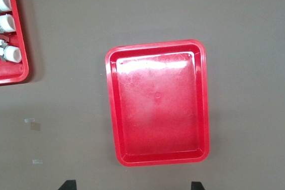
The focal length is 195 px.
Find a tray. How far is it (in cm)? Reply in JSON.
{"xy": [158, 101], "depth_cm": 55.3}
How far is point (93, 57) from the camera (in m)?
0.543
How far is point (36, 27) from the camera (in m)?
0.536
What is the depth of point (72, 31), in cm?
53.4
